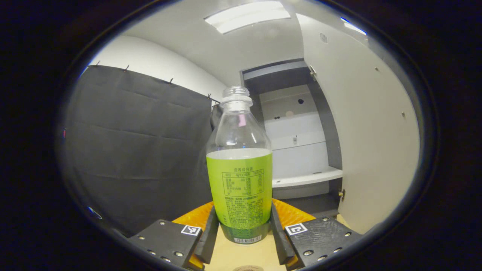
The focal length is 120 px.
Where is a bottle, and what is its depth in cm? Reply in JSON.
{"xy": [238, 146], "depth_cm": 9.0}
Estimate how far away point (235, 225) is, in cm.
8.3
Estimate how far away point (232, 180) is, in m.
0.09
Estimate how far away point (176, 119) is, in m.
1.05
